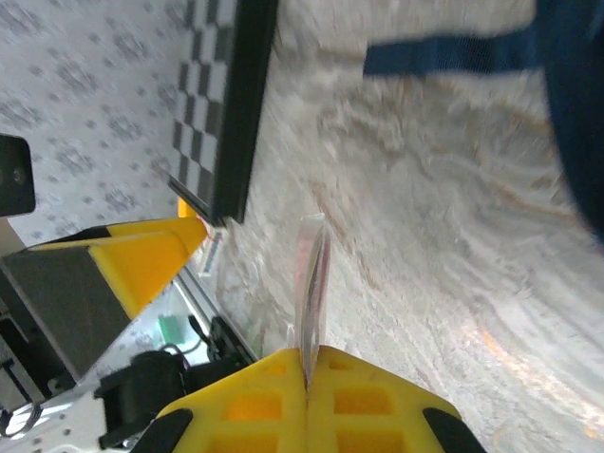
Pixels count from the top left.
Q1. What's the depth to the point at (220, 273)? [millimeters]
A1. 510

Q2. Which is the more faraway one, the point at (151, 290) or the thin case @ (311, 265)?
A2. point at (151, 290)

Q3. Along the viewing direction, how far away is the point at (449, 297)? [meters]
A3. 0.229

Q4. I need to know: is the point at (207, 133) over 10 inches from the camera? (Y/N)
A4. Y

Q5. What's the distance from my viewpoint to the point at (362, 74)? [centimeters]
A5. 28.8

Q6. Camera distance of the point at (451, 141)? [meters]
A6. 0.226

